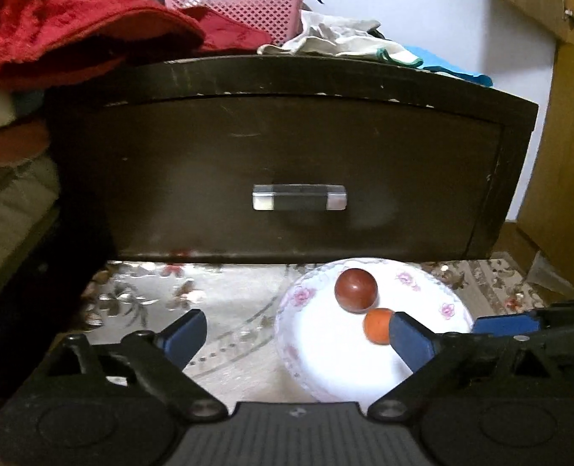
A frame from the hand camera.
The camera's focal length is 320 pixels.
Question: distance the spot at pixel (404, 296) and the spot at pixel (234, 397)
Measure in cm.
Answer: 20 cm.

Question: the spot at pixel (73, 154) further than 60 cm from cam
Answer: No.

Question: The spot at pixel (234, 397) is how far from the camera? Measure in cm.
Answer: 23 cm.

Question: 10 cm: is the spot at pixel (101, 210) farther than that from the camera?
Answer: Yes.

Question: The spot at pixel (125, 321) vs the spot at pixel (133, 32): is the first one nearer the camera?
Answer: No.

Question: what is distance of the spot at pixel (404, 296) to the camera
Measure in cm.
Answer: 31 cm.

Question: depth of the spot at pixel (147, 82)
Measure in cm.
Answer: 25 cm.

